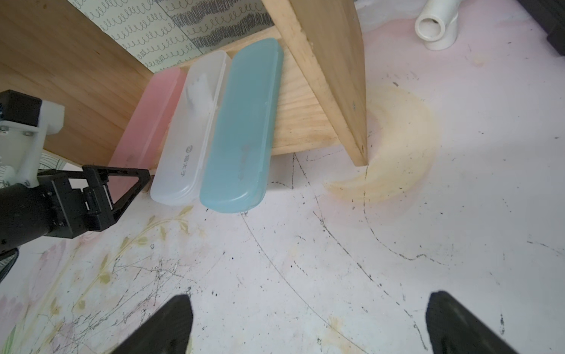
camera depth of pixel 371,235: 25 cm
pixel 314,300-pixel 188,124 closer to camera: pixel 314,300
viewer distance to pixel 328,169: 31 cm
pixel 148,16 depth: 56 cm
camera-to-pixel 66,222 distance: 29 cm
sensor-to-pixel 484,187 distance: 22 cm
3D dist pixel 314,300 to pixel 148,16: 62 cm
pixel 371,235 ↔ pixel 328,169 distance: 9 cm
